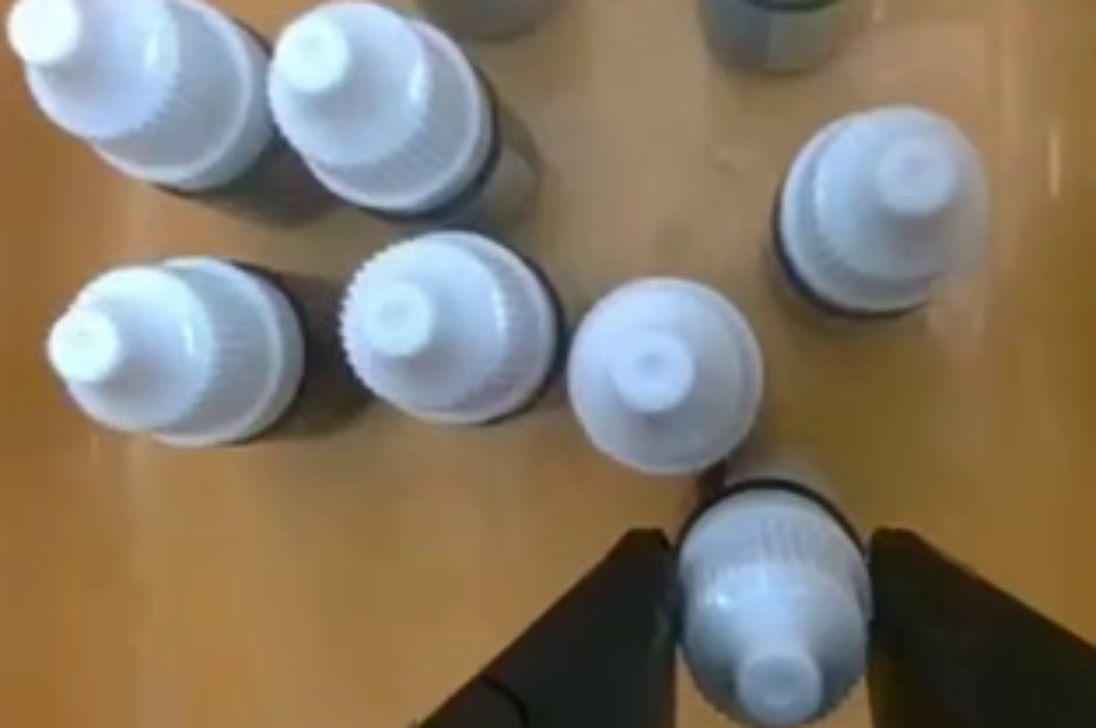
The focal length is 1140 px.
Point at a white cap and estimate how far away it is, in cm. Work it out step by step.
Location: (667, 362)
Edge pixels: (665, 278), (665, 474)
Size in pixels = 474 - 278 = 196 px
Actual size ≈ 1.6 cm
Distance from the camera = focal length * actual size / size in pixels = 1140 * 1.6 / 196 = 9.3 cm
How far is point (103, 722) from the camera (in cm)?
13.3
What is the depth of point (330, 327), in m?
0.126
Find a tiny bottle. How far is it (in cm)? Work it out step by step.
Location: (145, 64)
Edge pixels: (141, 180), (210, 8)
Size in pixels = sqrt((210 - 141)^2 + (180 - 8)^2) = 185 px
Actual size ≈ 1.7 cm
Distance from the camera = focal length * actual size / size in pixels = 1140 * 1.7 / 185 = 10.5 cm
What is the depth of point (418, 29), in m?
0.095
